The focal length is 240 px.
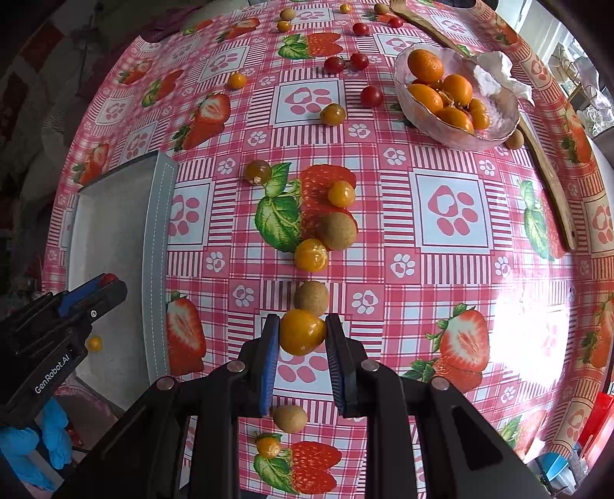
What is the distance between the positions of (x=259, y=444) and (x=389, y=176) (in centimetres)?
26.0

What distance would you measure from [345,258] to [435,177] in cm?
10.8

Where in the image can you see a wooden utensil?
(553, 184)

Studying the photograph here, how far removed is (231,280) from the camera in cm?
19.7

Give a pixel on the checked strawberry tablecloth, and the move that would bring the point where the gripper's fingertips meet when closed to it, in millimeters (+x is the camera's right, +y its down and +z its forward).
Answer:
[453, 269], offset (121, -31, 32)

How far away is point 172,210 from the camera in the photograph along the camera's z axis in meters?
0.22

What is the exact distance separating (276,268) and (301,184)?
0.242 ft

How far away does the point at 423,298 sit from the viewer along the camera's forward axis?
164mm

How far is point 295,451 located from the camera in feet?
0.55

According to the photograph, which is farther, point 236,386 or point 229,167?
point 229,167

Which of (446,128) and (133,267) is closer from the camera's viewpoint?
(446,128)

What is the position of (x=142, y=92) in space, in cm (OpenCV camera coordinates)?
(-30.0, -32.0, 28.1)

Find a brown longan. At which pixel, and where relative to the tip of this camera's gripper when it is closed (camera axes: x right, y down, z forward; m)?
(311, 298), offset (0.006, -0.011, 0.030)

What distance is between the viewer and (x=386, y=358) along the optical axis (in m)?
0.17

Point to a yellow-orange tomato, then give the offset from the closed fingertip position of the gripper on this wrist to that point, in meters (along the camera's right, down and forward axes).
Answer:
(302, 332), offset (0.000, -0.003, -0.019)

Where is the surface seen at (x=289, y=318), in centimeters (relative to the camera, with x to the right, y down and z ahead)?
(-0.6, 2.8, 11.4)

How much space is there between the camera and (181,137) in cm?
23.3

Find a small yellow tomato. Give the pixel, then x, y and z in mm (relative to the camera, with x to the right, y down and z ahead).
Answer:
(269, 447), at (-28, 162, 158)

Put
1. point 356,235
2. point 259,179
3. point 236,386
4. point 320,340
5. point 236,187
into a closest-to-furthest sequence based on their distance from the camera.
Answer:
1. point 236,386
2. point 320,340
3. point 356,235
4. point 259,179
5. point 236,187

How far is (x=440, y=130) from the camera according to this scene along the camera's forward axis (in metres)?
0.14

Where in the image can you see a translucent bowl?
(499,131)

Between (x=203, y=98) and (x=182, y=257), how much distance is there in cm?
20.9

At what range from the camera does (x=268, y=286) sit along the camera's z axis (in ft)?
0.62
